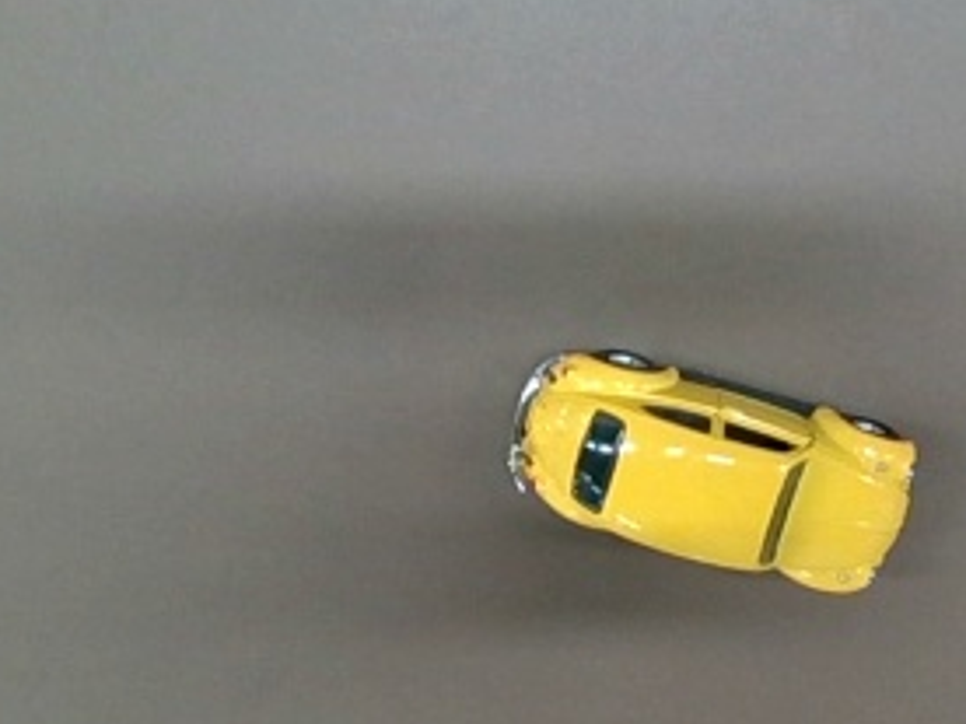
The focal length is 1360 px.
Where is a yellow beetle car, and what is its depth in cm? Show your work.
Position in the image: (715, 470)
Edges: (514, 415), (902, 522)
Apparent span = sqrt((902 - 514)^2 + (522 - 415)^2) = 402 px
Physical span ≈ 10.8 cm
Depth = focal length * physical span / apparent span = 1360 * 10.8 / 402 = 36.5 cm
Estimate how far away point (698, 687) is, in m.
0.400
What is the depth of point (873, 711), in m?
0.402
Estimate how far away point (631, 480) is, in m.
0.347
